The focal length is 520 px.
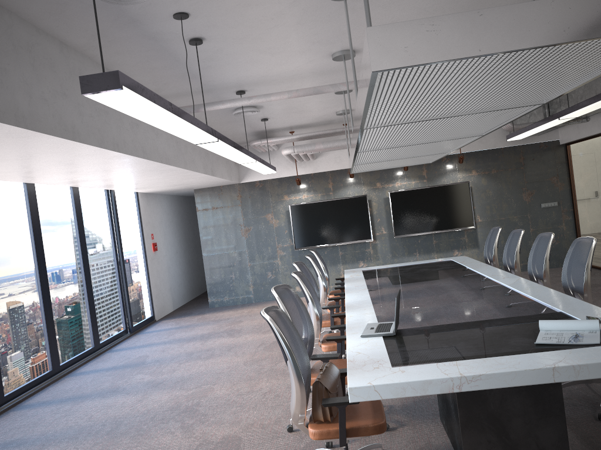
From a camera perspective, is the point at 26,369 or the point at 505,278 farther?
the point at 26,369

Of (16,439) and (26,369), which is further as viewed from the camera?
(26,369)

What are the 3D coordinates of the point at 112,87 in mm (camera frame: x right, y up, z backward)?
(-920, 675, -2554)

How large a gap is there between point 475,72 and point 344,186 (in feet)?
26.7

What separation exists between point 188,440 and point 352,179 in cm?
727

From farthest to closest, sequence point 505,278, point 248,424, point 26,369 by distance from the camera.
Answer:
point 26,369 > point 505,278 > point 248,424

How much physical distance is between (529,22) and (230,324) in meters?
7.57

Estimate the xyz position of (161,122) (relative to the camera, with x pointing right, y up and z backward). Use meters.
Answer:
(-0.92, 0.68, -3.45)

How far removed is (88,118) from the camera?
4480 millimetres

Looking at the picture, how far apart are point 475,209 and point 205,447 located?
8007 mm

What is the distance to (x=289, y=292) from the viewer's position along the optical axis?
4315 mm

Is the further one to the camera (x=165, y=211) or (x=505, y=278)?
(x=165, y=211)

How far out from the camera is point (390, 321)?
4183 millimetres

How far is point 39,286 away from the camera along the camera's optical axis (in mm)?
6747

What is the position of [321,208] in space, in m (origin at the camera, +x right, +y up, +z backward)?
(0.44, 0.34, -10.66)

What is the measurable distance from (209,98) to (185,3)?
2.90 meters

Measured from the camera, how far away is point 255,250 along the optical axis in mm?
10923

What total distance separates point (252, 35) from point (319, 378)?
304 centimetres

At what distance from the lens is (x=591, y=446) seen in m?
3.35

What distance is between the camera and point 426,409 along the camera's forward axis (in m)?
4.28

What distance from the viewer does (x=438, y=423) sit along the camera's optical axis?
397 cm

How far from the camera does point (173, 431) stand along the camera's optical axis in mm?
4503

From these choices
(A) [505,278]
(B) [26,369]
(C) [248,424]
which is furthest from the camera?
(B) [26,369]
